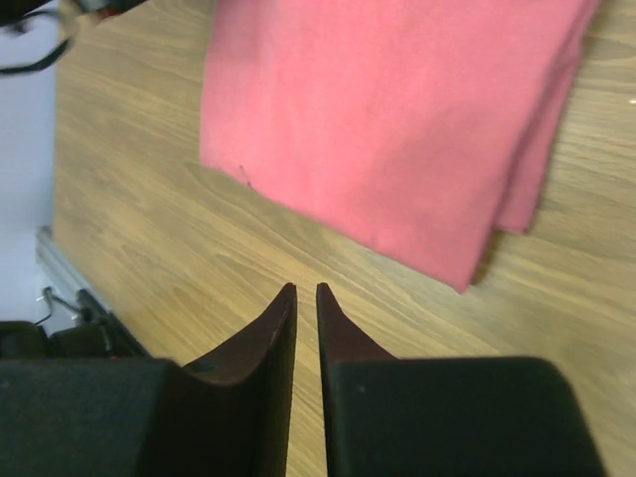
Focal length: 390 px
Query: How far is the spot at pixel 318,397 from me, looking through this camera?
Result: About 30.0 centimeters.
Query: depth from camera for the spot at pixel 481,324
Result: About 21.8 centimeters.
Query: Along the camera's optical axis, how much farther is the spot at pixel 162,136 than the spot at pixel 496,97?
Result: About 20.0 centimeters.
